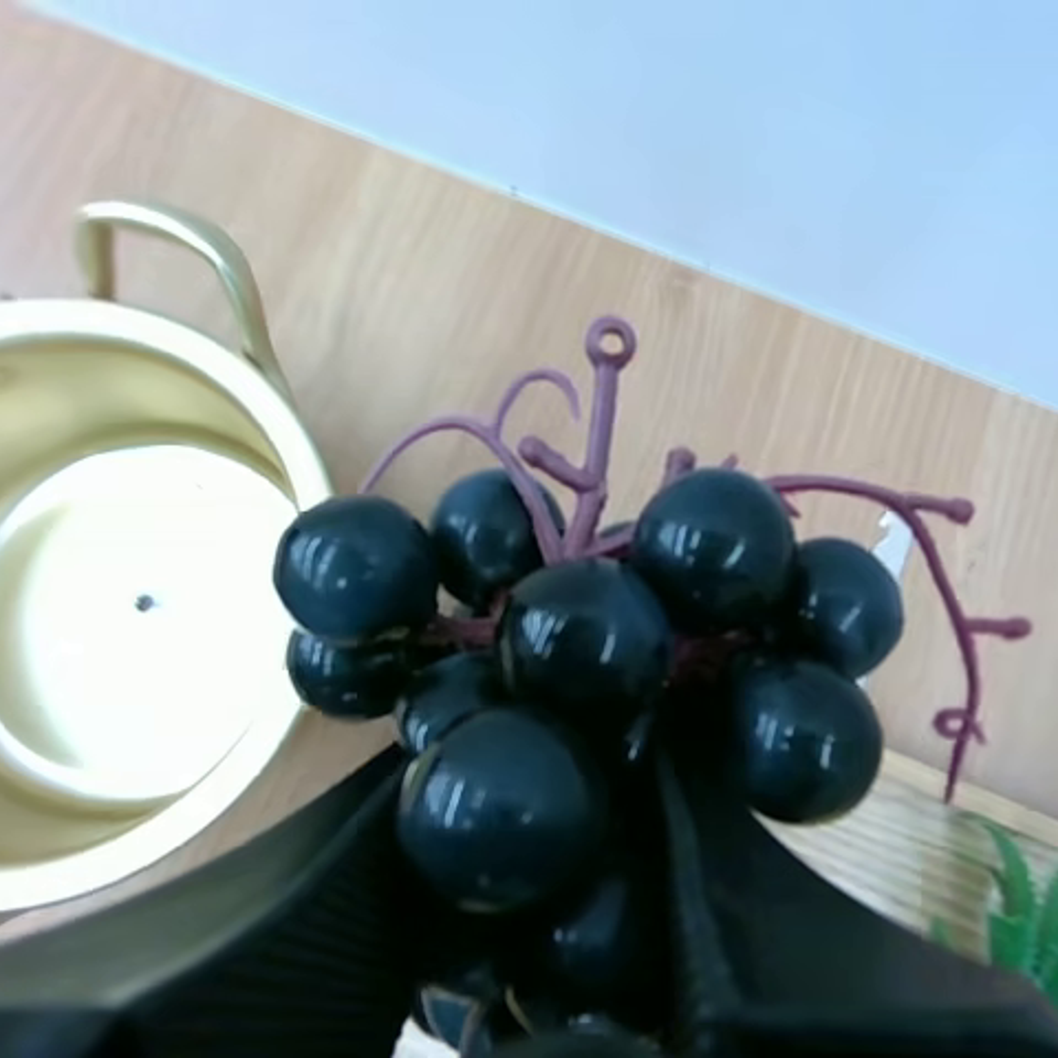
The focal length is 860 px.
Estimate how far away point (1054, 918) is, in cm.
23.7
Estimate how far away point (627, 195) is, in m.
0.337
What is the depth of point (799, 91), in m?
0.339
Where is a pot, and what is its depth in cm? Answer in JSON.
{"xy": [126, 463], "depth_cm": 30.5}
